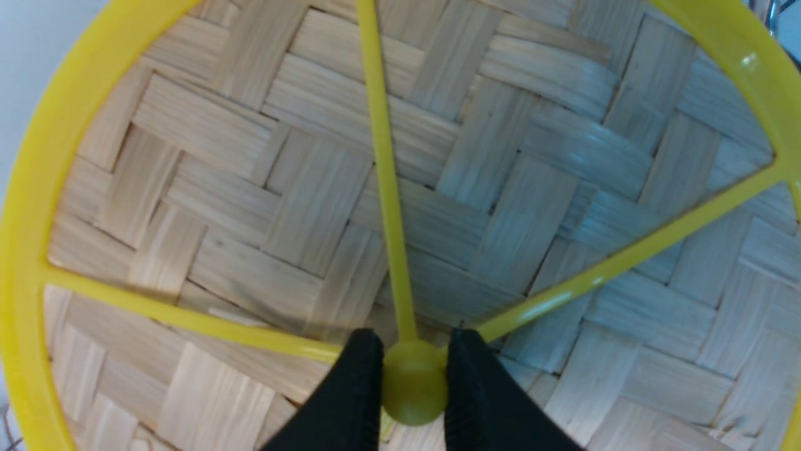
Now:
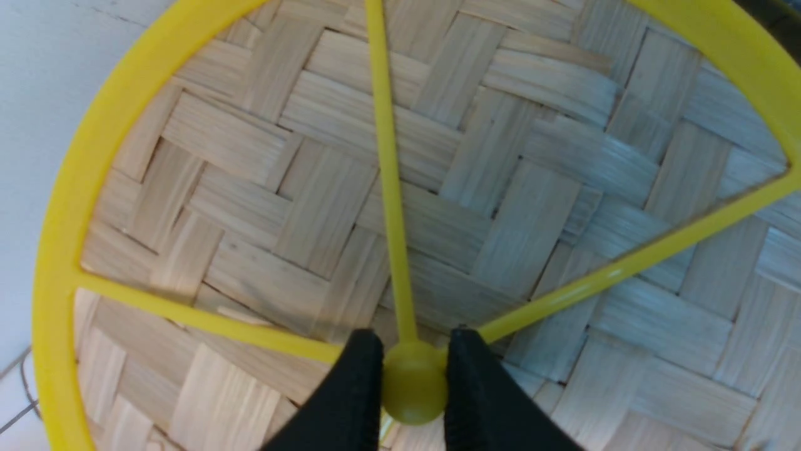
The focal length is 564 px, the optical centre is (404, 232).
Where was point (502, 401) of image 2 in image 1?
on the gripper
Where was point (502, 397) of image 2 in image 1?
on the gripper
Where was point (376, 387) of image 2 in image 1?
on the gripper
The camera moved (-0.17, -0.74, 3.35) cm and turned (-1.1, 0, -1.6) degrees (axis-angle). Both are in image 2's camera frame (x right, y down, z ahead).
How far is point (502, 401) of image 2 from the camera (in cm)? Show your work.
Same point in image 1: it moves with the camera, so can't triangulate
Depth by eye ~ 8.7 cm
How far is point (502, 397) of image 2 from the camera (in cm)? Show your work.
Same point in image 1: it moves with the camera, so can't triangulate
Depth by eye ~ 8.8 cm
